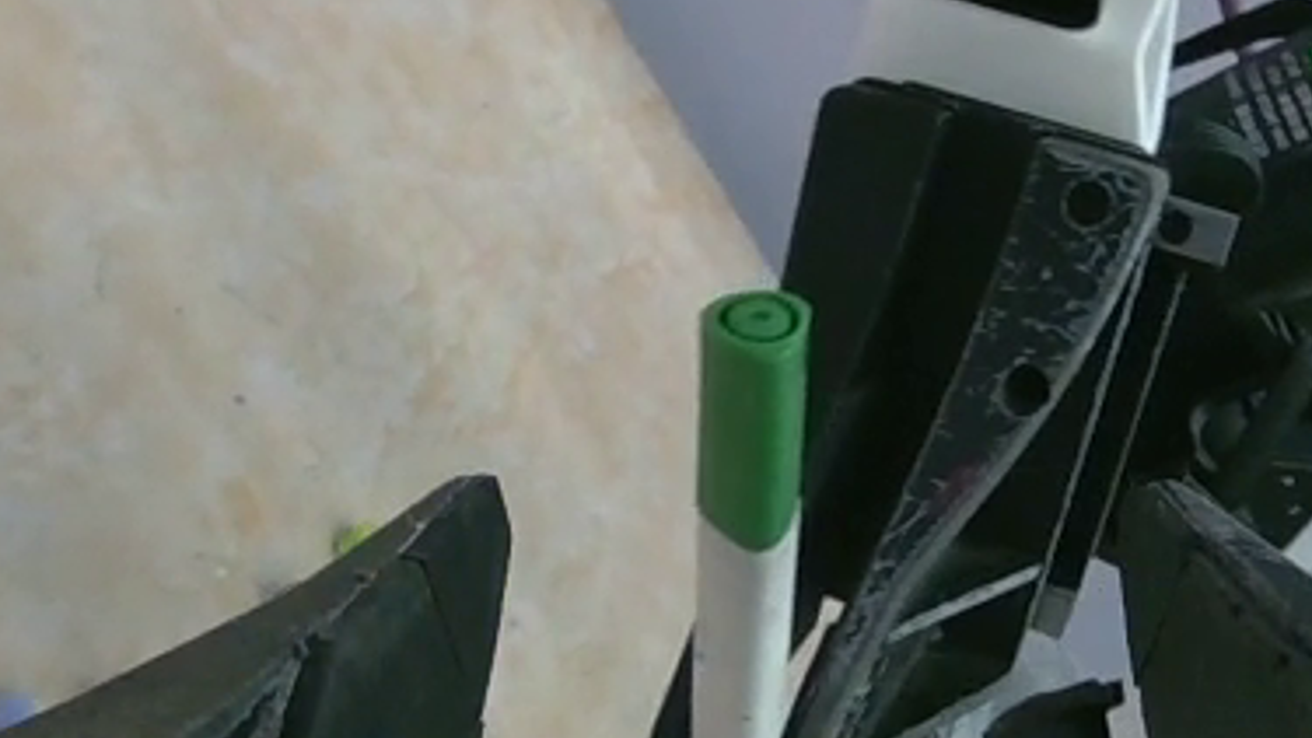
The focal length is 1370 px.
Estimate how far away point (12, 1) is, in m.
0.446
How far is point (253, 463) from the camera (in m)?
0.452
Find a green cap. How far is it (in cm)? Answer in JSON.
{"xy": [757, 334], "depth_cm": 14.8}
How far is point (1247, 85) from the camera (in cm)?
30.4
